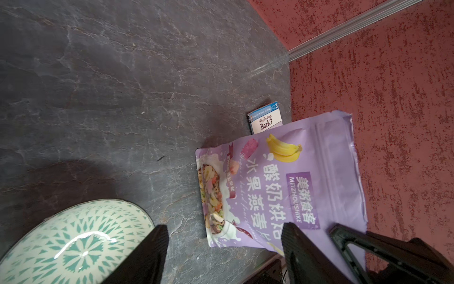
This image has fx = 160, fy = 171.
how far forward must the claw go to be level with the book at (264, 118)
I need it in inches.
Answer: 15.3 inches
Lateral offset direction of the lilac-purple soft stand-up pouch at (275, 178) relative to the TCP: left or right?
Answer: Right
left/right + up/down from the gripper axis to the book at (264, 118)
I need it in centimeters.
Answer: 11.6 centimeters to the right, 7.1 centimeters down
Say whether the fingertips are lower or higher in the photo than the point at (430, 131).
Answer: Lower
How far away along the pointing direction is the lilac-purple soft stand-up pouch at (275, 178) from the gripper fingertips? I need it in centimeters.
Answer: 9.0 centimeters
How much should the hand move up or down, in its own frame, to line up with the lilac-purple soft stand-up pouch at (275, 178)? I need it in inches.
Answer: 1.4 inches down
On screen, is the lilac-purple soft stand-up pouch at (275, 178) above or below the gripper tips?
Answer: Above
